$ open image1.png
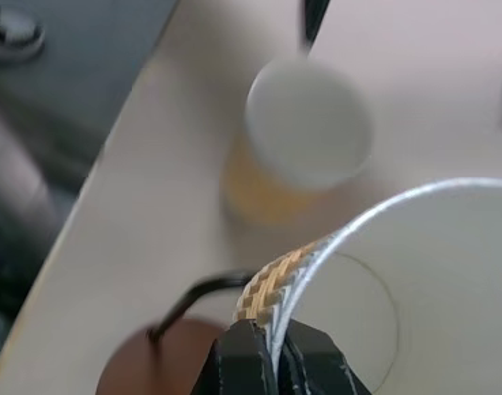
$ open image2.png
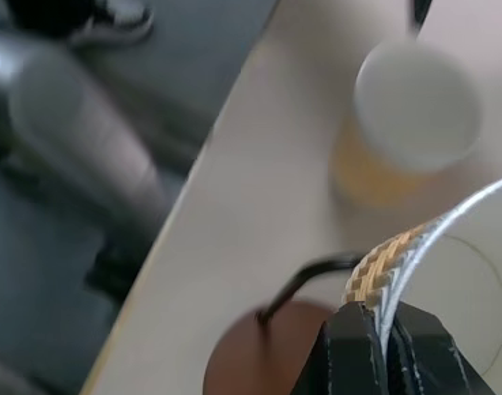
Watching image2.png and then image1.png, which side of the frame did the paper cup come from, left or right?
Right
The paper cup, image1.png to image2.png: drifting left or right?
Right
